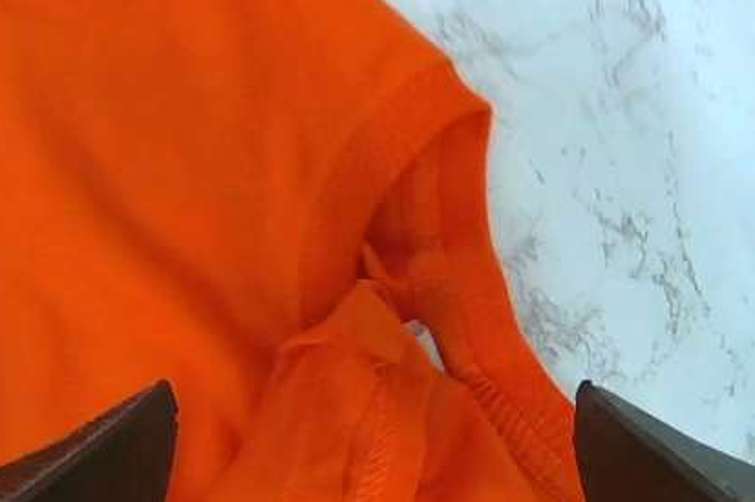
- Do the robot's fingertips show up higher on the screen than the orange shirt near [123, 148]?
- no
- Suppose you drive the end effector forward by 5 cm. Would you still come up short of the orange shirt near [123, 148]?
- yes
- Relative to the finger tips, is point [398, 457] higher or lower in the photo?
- lower
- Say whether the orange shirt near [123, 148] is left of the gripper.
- yes
